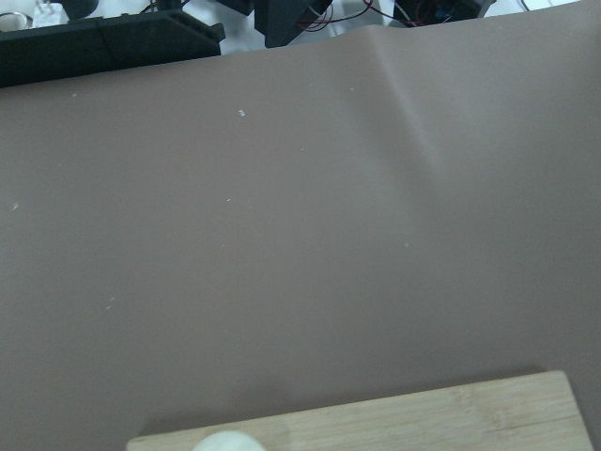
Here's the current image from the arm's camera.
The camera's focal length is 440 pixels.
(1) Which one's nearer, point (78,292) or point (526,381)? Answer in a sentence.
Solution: Of point (78,292) and point (526,381), the one in front from the camera's view is point (526,381).
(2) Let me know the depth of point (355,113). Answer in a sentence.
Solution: From where the picture was taken, point (355,113) is about 0.426 m away.
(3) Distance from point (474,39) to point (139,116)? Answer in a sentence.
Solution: Going straight from point (139,116) to point (474,39) covers 0.345 m.
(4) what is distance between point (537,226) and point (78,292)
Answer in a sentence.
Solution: Measured in 3D, the distance from point (537,226) to point (78,292) is 0.413 m.
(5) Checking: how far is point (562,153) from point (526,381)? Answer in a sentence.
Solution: The distance from point (562,153) to point (526,381) is 0.217 m.
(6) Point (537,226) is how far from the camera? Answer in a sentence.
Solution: The estimated depth of point (537,226) from the camera is 0.392 m.
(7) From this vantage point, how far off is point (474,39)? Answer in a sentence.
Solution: The depth of point (474,39) is 0.444 m.
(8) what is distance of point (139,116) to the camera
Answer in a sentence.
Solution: The distance from the camera to point (139,116) comes out to 0.428 m.
